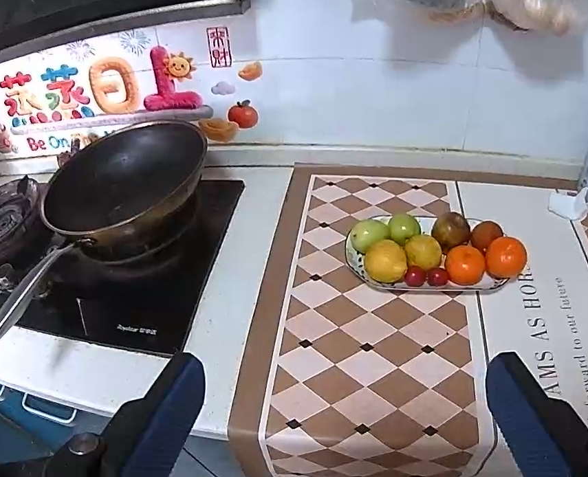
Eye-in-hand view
The camera sees the oval plate near 494,284 at a depth of 22.8 inches.
The 3D distance between the surface at 552,2 and the black wok near 127,187 comes to 31.2 inches.
In the depth comparison of the surface at 552,2 and the black wok near 127,187, the closer one is the surface at 552,2.
The distance between the camera and the surface at 71,151 comes out to 35.0 inches.
